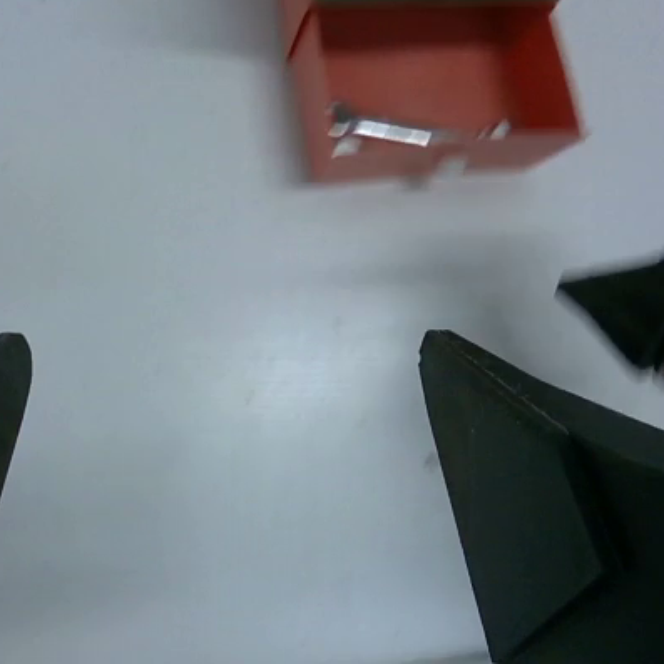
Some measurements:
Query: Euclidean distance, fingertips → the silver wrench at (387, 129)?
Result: 38.1 centimeters from the fingertips.
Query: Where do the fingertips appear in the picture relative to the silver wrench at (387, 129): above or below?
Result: In the picture, the fingertips are below the silver wrench at (387, 129).
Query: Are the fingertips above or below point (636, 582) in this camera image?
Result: The fingertips appear above point (636, 582) in the camera image.
